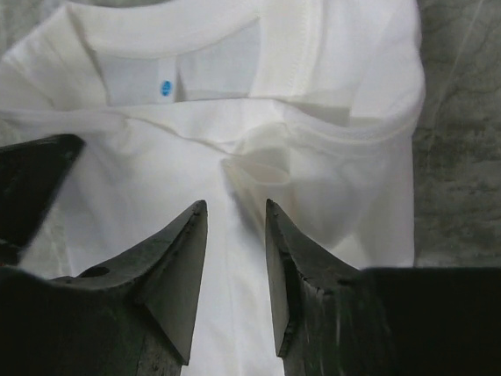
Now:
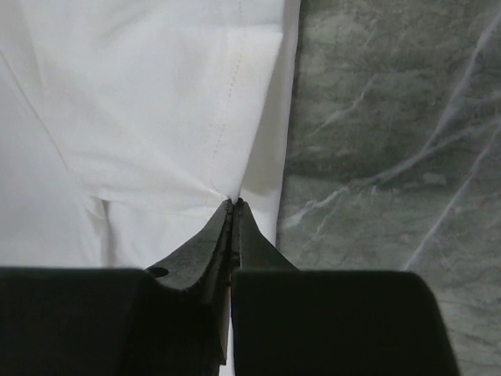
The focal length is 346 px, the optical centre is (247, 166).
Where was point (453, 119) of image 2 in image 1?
out of view
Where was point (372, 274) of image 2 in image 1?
on the gripper
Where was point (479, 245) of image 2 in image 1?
out of view
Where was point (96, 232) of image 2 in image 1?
out of view
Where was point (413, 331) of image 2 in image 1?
on the gripper
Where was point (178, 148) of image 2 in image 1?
out of view
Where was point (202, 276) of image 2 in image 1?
on the gripper
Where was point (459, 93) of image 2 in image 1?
out of view
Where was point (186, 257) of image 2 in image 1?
on the gripper
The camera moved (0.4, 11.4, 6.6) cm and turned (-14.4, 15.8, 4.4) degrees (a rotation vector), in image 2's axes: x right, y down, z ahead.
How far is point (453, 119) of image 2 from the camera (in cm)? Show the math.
Same point in image 1: out of view, so can't triangulate
Estimated depth: about 13.3 cm
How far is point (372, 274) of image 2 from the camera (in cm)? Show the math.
Same point in image 1: it moves with the camera, so can't triangulate
Estimated depth: about 3.4 cm
